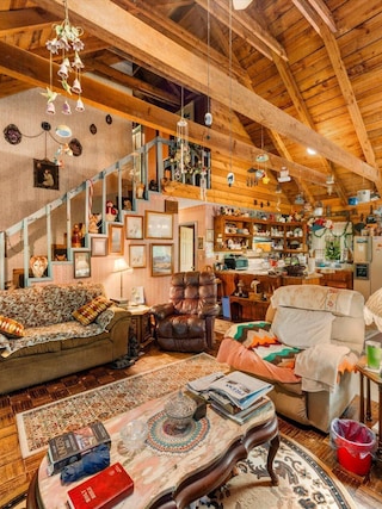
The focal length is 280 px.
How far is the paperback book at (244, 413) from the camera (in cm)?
155.3
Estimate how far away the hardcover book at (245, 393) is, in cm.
165.9
